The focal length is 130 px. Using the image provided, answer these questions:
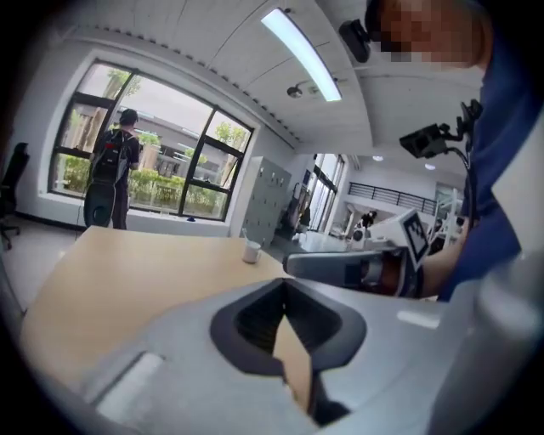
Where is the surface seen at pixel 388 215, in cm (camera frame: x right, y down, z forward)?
(426.4, 0.8, 401.9)

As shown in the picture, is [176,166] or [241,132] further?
[241,132]

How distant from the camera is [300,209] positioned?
3209mm

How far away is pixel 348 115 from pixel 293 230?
2.671 m

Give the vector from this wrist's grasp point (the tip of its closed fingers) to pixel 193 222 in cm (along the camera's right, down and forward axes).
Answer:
(-138.5, 6.2, 177.5)

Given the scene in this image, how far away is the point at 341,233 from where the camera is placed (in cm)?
566.3

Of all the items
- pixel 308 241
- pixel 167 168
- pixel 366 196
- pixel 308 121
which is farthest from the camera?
pixel 366 196

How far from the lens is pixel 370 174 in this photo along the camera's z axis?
14.624 ft

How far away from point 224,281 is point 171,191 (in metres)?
2.143

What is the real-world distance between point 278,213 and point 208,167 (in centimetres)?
162.3

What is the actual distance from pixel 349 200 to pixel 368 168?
1.574 m

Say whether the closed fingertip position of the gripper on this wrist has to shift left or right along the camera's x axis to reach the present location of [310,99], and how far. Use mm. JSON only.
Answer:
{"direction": "right", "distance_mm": 504}

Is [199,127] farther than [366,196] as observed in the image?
No

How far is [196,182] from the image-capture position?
1994 mm

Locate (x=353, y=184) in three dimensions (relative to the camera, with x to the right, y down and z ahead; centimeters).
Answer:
(324.6, -130.1, 492.5)

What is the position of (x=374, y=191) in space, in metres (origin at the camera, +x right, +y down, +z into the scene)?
(3.850, -0.936, 4.315)

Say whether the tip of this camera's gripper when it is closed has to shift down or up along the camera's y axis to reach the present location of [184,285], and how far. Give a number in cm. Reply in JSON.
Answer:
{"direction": "down", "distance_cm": 17.3}

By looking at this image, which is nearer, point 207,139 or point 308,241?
point 207,139

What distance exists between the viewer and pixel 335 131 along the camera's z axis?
2093mm

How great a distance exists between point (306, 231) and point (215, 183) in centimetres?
274.5

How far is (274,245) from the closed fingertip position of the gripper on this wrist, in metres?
3.073

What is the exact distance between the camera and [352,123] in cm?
170.3

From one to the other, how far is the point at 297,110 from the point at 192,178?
2171mm

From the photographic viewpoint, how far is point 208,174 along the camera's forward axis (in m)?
2.132

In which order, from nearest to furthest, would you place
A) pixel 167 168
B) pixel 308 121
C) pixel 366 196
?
1. pixel 167 168
2. pixel 308 121
3. pixel 366 196

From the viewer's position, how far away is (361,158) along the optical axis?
4.709 m

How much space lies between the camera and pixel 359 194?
4.723 meters
